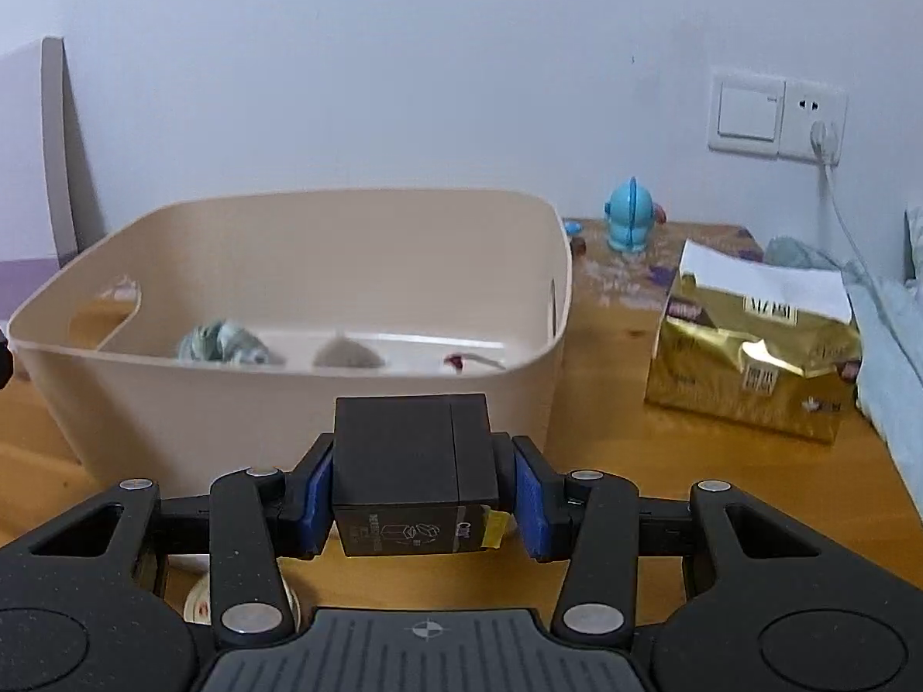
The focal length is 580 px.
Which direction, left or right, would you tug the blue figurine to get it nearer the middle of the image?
left
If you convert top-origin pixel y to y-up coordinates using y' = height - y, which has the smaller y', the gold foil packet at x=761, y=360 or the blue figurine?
the gold foil packet
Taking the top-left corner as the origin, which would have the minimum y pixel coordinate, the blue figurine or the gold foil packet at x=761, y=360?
the blue figurine
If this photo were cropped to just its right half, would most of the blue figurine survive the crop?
yes
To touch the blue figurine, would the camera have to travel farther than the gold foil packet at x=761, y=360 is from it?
yes
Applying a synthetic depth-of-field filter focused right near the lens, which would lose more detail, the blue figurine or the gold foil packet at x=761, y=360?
the blue figurine
